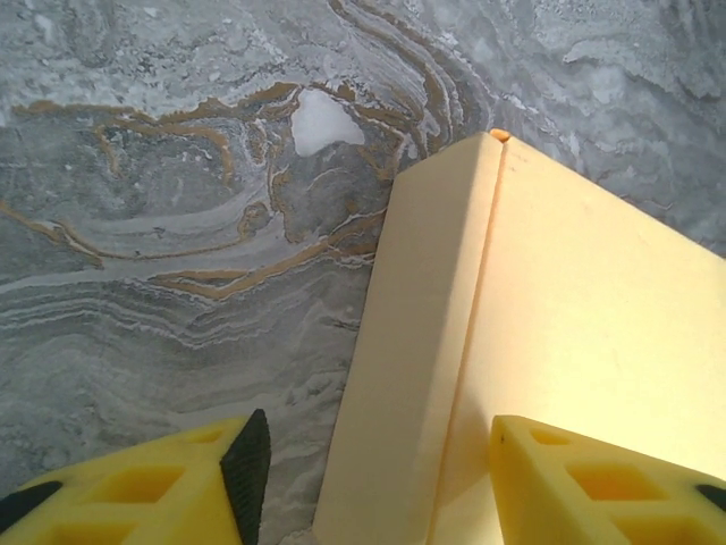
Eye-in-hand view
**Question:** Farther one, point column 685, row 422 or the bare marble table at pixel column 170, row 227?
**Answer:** Point column 685, row 422 lies farther out.

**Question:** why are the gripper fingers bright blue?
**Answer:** they aren't blue, they're yellow with black parts.

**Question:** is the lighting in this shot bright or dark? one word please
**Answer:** bright

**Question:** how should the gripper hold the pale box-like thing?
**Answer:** gently, so it doesn't get crushed

